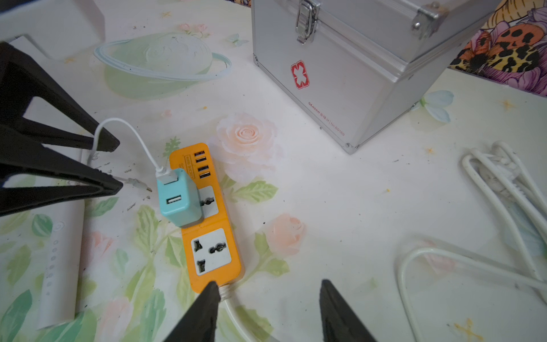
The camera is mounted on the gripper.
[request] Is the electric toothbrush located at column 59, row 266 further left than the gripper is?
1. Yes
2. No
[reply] 1. Yes
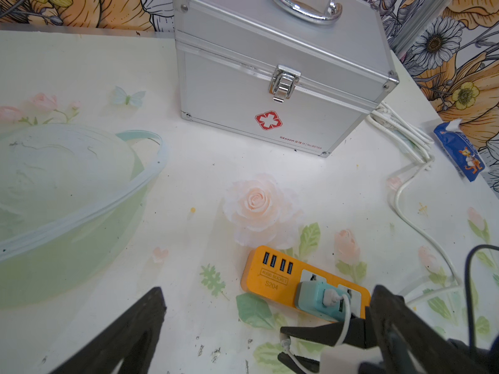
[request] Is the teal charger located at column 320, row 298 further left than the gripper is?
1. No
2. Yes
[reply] 1. No
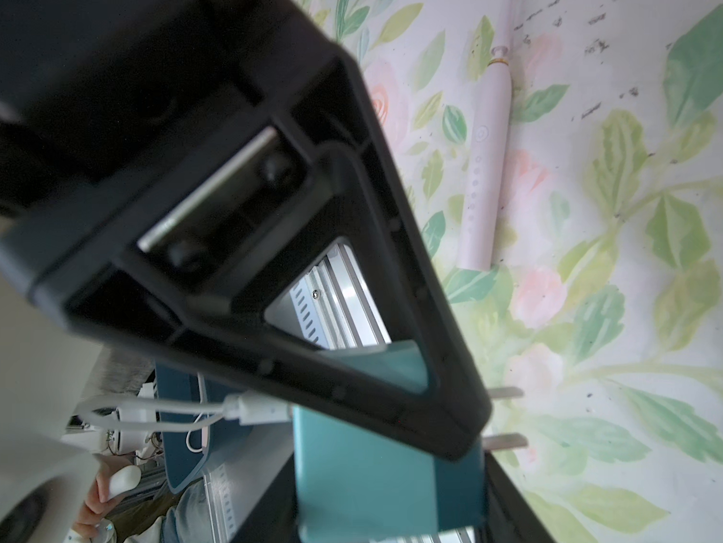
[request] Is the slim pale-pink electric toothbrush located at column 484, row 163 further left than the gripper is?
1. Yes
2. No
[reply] 2. No
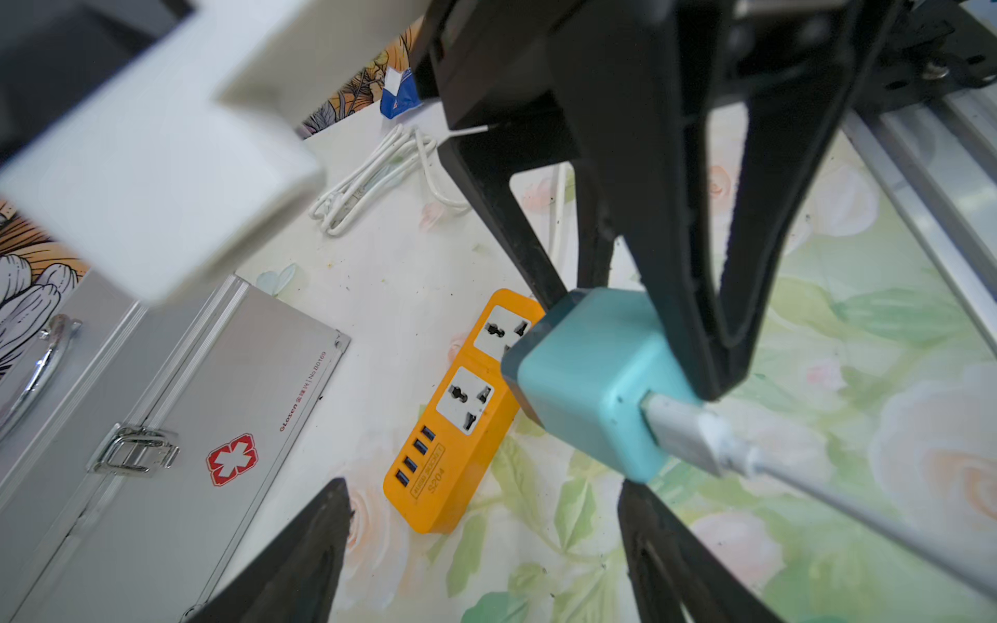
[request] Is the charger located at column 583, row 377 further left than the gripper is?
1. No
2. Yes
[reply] 1. No
